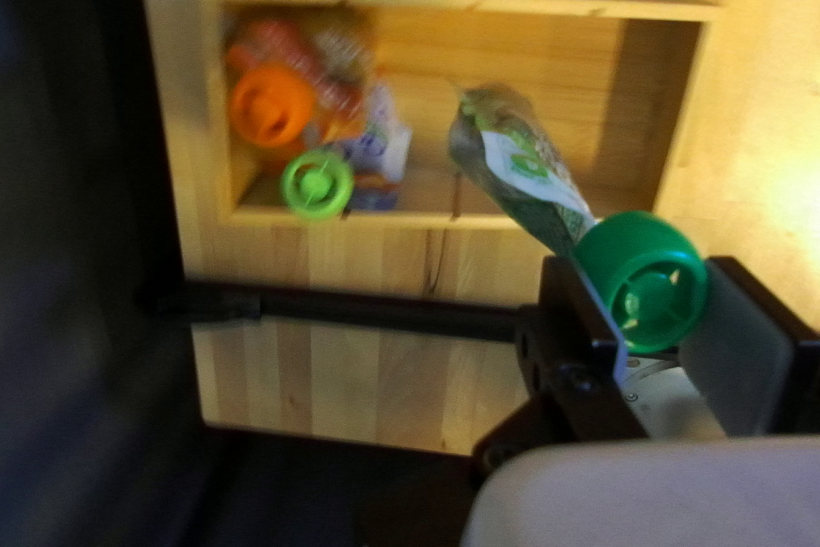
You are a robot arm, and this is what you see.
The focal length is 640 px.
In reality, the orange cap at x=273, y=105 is 3.2cm wide.
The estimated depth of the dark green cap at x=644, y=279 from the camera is 15.0cm.
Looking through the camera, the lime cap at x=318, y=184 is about 28.9cm away.
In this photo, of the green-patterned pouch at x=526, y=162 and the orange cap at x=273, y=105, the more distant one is the orange cap.
